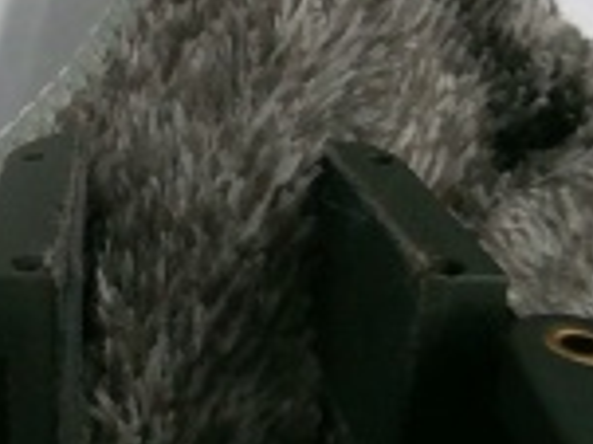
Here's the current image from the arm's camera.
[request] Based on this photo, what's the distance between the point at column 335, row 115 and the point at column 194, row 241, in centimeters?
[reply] Approximately 2.4 cm.
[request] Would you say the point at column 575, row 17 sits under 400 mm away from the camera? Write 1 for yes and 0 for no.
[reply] 1
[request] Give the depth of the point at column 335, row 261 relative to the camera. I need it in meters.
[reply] Approximately 0.096 m.
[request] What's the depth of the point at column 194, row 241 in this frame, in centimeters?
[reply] Approximately 9.7 cm.
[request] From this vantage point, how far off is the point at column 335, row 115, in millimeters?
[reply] Approximately 105 mm.
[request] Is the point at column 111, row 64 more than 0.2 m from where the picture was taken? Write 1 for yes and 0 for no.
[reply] 0
